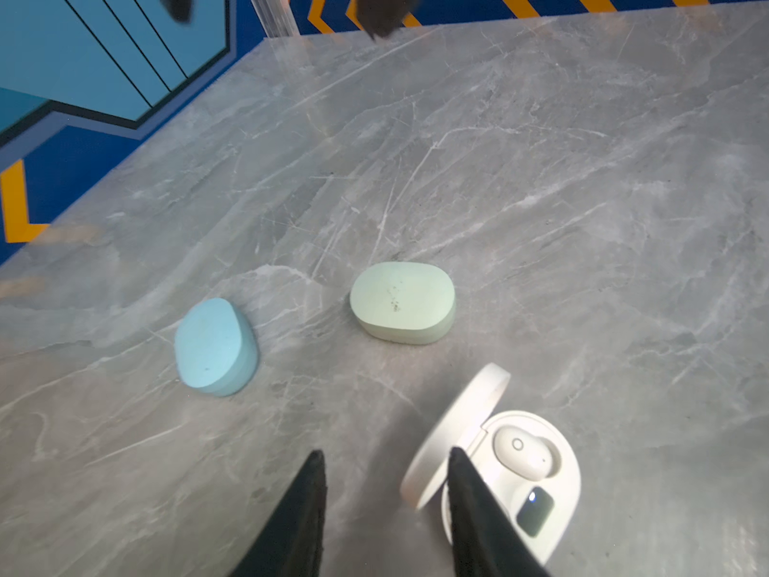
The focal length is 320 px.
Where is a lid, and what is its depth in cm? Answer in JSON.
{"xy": [457, 427], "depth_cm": 12.1}
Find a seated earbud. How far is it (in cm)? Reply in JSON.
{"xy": [521, 451], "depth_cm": 12.8}
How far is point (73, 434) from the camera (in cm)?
21.0
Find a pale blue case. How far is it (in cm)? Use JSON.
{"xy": [214, 339], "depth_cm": 19.3}
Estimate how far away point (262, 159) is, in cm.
33.8
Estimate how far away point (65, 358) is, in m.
0.250
